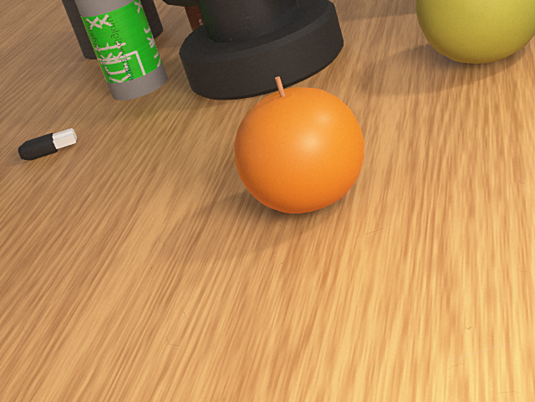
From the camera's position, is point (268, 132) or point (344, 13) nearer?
point (268, 132)

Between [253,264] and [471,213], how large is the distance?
0.350 feet

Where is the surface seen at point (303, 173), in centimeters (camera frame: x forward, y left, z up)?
(44.1, -1.7, 1.3)

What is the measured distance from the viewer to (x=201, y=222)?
0.501 metres

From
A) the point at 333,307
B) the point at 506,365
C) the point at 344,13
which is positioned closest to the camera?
the point at 506,365

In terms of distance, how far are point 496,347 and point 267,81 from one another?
0.335m

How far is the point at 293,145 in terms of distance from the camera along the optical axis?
439 mm

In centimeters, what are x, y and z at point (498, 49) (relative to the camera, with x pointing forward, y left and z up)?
(55.3, -14.0, 9.1)

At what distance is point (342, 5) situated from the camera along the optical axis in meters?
0.778

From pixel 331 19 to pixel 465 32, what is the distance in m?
0.134

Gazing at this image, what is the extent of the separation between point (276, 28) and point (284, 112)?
219 mm

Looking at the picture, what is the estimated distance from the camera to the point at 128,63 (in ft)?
2.317

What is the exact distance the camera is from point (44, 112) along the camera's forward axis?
0.753m

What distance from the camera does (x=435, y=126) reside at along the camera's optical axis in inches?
20.56

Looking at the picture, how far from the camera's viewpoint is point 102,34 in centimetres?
69.7

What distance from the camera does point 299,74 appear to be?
25.21 inches

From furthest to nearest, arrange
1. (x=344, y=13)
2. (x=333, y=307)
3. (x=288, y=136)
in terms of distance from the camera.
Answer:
1. (x=344, y=13)
2. (x=288, y=136)
3. (x=333, y=307)

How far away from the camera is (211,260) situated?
18.17 inches

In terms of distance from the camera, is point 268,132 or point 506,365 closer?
point 506,365

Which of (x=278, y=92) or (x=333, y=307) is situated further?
(x=278, y=92)

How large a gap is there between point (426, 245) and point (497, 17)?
186 mm

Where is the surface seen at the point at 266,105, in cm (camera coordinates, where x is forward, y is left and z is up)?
(45.6, 0.1, 4.7)

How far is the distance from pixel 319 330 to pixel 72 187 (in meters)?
0.268
